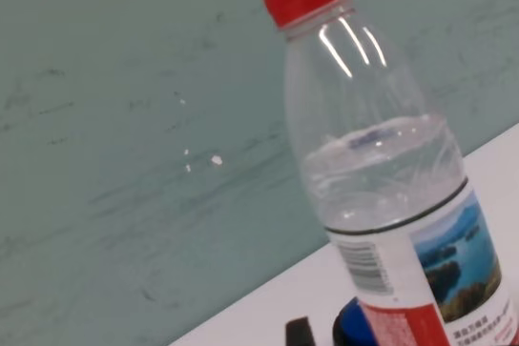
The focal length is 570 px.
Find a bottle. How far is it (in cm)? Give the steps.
Pixel: (389, 190)
Opposite edges: (305, 188), (452, 135)
Span in pixels = sqrt((452 - 305)**2 + (188 - 135)**2) = 156 px
Physical span ~ 6.2 cm
Distance from the camera = focal length * physical span / span in pixels = 570 * 6.2 / 156 = 22.7 cm
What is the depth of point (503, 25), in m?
0.644
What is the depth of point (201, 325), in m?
0.504
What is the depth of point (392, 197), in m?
0.216
